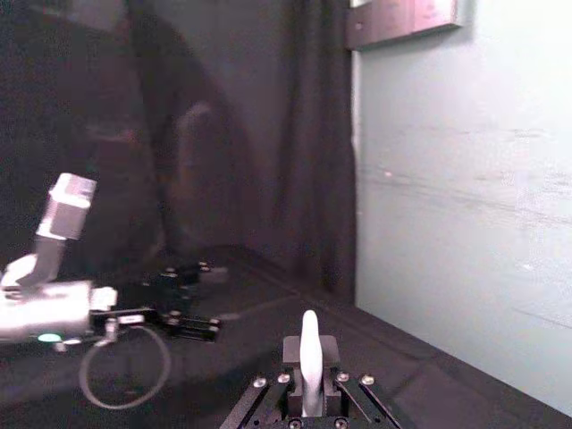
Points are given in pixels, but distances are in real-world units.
What is the distance between point <202, 116> and point <321, 75>, measured point to point?
roughly 12.1 inches
What distance is point <321, 75> from the camera at?
roughly 34.0 inches
What's the camera's distance to point <20, 409>?
roughly 15.8 inches
Is point <409, 358> farther from the camera than point <202, 116>, or is it the other way around?
point <202, 116>
Is it the case that point <508, 228> lies farther from the camera than point <365, 294>? Return a boolean.
false
I need to know: is point <211, 206> over 70 inches from the camera? Return a boolean.
false
Tell me how far it is between point <409, 358> and point <365, 294>.
roughly 21.4 inches
